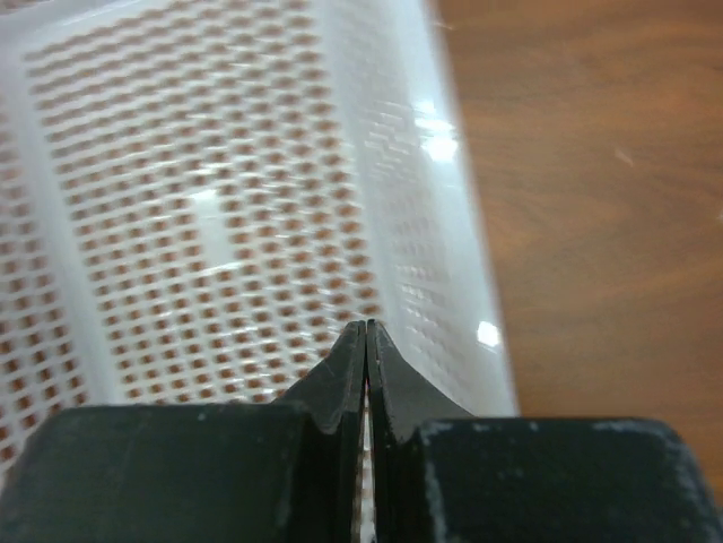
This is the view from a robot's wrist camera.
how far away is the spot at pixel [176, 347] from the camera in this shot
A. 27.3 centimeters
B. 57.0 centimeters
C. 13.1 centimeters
A. 27.3 centimeters
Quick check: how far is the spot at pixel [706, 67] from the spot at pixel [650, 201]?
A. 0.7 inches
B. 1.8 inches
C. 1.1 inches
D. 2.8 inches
D. 2.8 inches
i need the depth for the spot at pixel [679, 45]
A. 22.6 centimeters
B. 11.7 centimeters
A. 22.6 centimeters
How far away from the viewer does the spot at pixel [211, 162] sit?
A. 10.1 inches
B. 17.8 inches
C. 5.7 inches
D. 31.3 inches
A. 10.1 inches
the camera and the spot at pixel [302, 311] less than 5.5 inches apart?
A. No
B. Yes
A. No
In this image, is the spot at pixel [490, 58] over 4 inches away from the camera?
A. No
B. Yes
B. Yes
